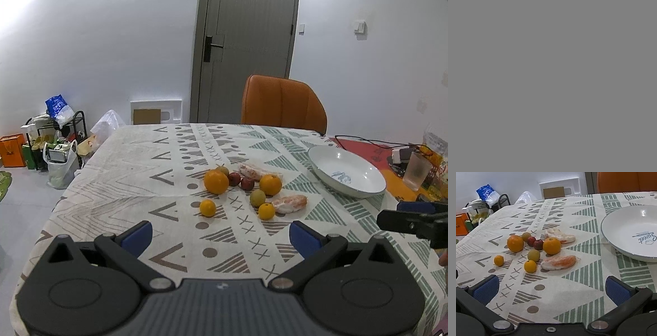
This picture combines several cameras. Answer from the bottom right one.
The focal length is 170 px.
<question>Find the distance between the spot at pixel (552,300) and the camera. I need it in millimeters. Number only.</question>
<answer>259</answer>
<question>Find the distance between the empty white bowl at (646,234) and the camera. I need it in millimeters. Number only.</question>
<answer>332</answer>
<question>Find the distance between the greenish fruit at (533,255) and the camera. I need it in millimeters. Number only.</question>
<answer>340</answer>
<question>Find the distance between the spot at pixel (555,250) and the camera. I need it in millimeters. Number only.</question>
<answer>346</answer>
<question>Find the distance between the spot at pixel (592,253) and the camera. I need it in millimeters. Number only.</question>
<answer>330</answer>
